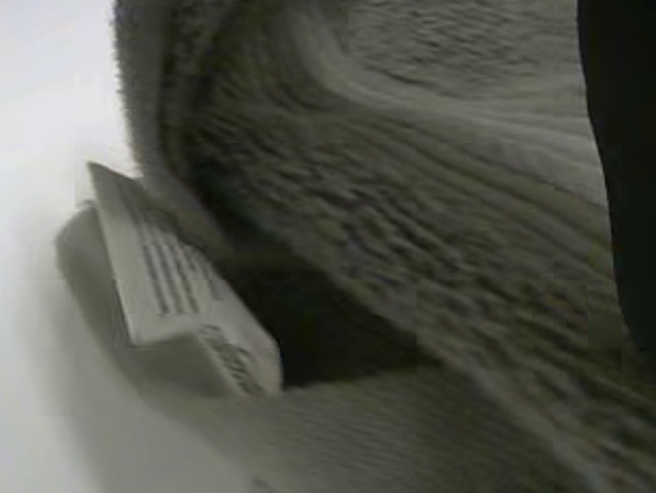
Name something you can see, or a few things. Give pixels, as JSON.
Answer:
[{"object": "white printed label", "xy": [174, 284]}]

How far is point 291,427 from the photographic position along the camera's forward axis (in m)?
0.156

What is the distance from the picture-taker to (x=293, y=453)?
6.01 inches

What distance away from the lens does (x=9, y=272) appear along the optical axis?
0.784 feet

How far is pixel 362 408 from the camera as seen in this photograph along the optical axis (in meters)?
0.152

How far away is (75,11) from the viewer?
1.202ft

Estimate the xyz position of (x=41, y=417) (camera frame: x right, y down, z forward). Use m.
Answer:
(-0.066, 0.040, 0.190)

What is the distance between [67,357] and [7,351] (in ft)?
0.074

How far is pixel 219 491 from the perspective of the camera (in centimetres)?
15.5

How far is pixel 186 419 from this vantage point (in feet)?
0.561

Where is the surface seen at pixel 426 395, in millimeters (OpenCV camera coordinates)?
(17, 26, 149)

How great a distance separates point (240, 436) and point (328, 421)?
19mm

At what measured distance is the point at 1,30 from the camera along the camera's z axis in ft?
1.289
